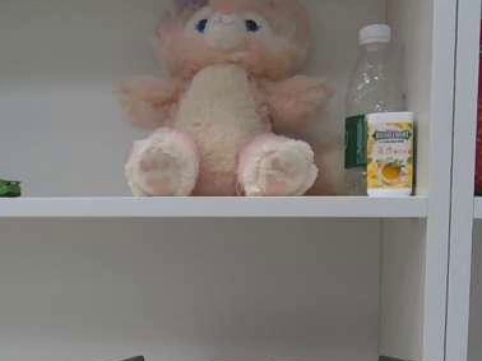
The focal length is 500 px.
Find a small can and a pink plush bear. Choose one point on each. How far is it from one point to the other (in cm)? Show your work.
Small can: pixel (392, 140), depth ≈ 47.1 cm
Pink plush bear: pixel (232, 49), depth ≈ 56.2 cm
Difference in the image plane ≈ 19.4 cm
Depth difference = 56.2 − 47.1 = 9.1 cm
Distance = √(difference in the image plane² + depth difference²) = √(19.4² + 9.1²) = 21.4 cm
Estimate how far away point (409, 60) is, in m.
0.50
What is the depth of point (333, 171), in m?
0.61
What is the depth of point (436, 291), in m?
0.44
